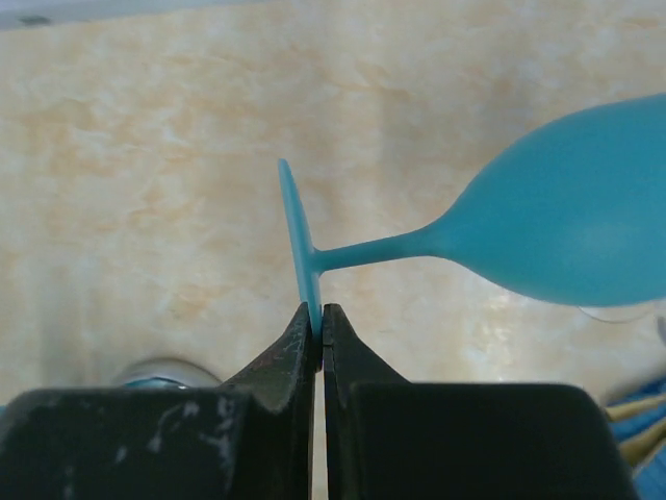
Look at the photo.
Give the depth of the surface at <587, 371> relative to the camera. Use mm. 310
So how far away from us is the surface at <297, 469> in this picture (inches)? 2.5
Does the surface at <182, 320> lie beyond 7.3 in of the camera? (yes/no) yes
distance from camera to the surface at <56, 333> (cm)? 38.9
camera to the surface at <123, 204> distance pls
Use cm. 36.2
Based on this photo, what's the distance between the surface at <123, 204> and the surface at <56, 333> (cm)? 14.7
